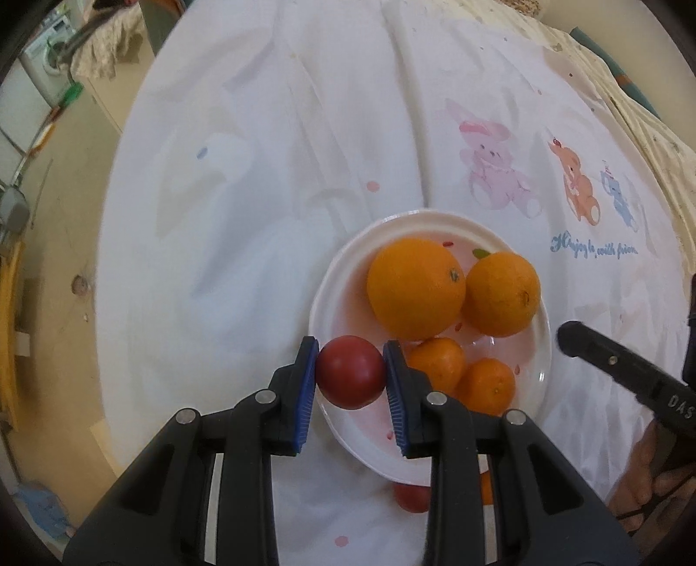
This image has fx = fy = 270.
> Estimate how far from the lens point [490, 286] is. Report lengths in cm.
16.0
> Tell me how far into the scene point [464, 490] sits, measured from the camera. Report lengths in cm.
4.2
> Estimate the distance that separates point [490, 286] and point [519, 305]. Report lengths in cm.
2.6
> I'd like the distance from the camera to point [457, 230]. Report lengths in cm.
19.7
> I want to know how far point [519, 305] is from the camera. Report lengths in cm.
15.3
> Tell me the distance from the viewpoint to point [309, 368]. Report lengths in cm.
9.8
